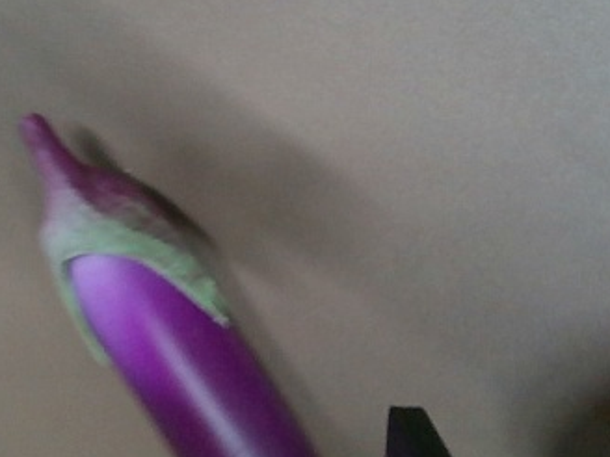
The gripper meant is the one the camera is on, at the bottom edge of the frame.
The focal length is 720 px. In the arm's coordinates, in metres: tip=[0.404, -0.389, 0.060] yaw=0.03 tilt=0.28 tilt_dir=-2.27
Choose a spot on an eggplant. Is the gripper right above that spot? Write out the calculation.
Eggplant: at (198, 389)
Going straight down, the gripper lands at: (214, 347)
Gap right in the image: about -0.003 m
Gap up in the image: about -0.010 m
Image right, in the arm's axes = (cos(yaw), sin(yaw)) = (cos(0.03), sin(0.03)) = (1.000, 0.030)
Image up, in the arm's axes = (-sin(yaw), cos(yaw)) = (-0.030, 1.000)
Move = gap right * image right + gap up * image up = -0.003 * (1.000, 0.030) + (-0.010) * (-0.030, 1.000) = (-0.003, -0.010) m
Goal = tip + move = (0.404, -0.389) + (-0.003, -0.010) = (0.401, -0.399) m
Length of the move = sqrt((-0.003)^2 + (-0.010)^2) = 0.010 m
Lined up (within 0.02 m)? 0.010 < 0.02, so yes
